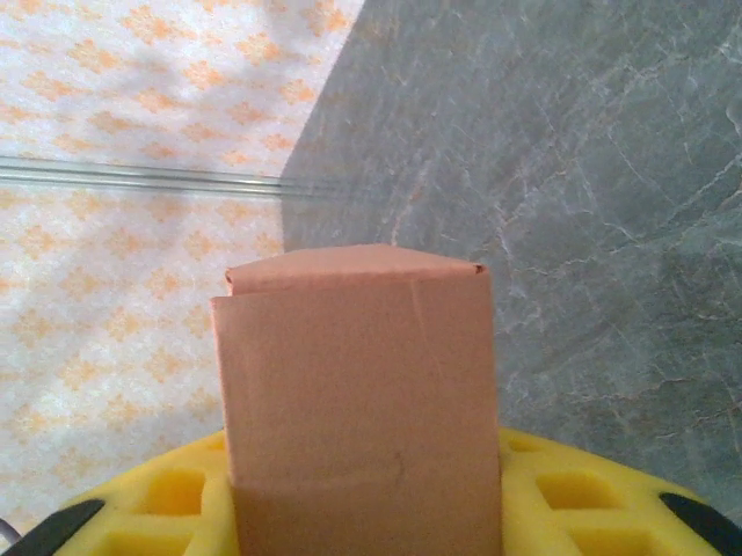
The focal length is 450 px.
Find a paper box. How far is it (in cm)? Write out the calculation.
Location: (356, 361)
Edge pixels: (225, 408), (495, 397)
Apparent size = sqrt((495 - 225)^2 + (408 - 397)^2) = 270 px
Real size: about 4.1 cm
Depth = focal length * real size / apparent size = 450 * 4.1 / 270 = 6.8 cm
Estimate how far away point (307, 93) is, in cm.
64.6
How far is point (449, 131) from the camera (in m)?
0.347
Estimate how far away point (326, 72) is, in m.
0.608
